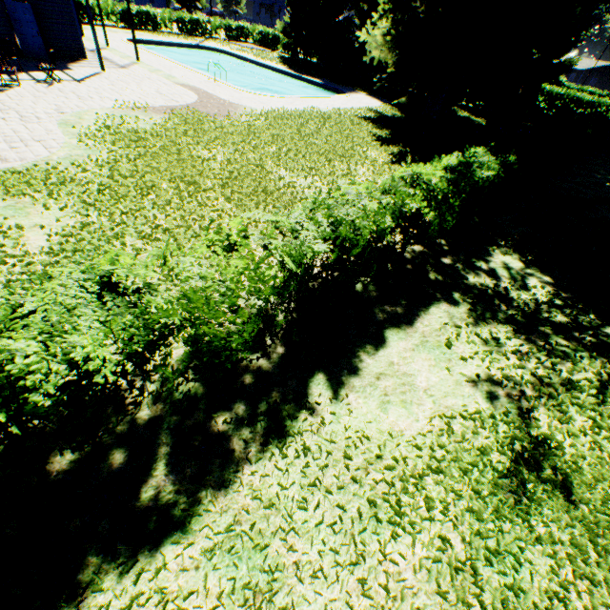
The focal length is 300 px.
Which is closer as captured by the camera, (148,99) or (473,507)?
(473,507)

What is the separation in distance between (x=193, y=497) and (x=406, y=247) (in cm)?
628

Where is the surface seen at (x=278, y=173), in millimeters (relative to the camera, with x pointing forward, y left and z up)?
(10125, 870, 4351)

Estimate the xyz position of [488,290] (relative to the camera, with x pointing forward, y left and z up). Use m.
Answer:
(6.85, -4.12, 0.33)

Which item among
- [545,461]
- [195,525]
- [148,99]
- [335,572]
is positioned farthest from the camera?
[148,99]

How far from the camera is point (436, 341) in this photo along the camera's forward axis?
536cm

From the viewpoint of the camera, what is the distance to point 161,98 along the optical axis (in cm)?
1458

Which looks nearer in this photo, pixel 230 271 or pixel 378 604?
pixel 378 604

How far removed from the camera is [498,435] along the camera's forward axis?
3996 millimetres

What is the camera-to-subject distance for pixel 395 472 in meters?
3.51

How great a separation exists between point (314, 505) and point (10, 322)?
10.9ft

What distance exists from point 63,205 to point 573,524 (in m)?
10.1

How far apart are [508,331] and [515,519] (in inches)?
135

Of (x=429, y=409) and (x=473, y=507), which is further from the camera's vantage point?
(x=429, y=409)

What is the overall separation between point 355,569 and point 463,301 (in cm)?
517

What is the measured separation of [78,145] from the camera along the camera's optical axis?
9344 millimetres

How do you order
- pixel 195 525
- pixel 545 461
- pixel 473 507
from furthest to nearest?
pixel 545 461 → pixel 473 507 → pixel 195 525

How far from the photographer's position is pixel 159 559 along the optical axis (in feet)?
9.04

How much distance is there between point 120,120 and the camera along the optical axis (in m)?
11.3

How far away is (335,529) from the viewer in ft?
9.66

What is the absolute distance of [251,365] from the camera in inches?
177

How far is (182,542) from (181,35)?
159ft

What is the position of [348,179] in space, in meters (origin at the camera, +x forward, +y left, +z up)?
(10.62, -1.51, 4.36)
